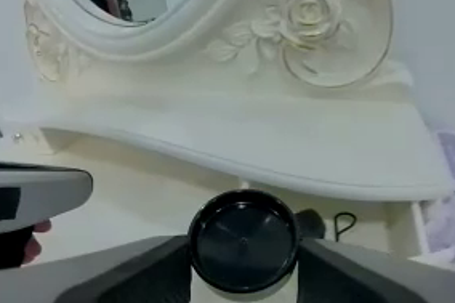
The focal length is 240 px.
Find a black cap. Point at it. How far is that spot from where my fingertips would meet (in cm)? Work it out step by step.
Where the fingertips would meet: at (231, 234), depth ≈ 10.7 cm
Black cap: at (242, 244), depth ≈ 8.8 cm
Ahead = object depth - fingertip depth = 8.8 - 10.7 = -1.9 cm
Right of the fingertips ≈ 0.6 cm
Down from the fingertips ≈ -0.5 cm
Straight-line distance = √(ahead² + right² + down²) = √((-1.9)² + 0.6² + (-0.5)²) = 2.1 cm
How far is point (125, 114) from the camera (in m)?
0.29
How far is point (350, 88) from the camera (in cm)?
25.2
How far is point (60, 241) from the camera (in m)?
0.23
